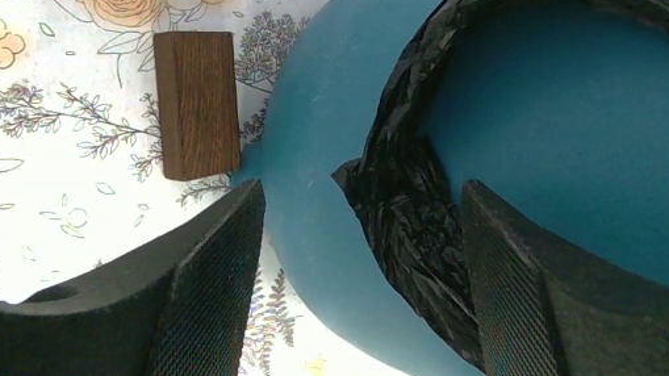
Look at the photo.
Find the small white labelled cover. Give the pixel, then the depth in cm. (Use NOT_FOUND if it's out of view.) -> NOT_FOUND
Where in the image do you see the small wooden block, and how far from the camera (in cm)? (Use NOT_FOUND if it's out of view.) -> [197, 103], 22.8 cm
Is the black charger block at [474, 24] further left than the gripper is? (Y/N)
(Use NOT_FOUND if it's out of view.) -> NOT_FOUND
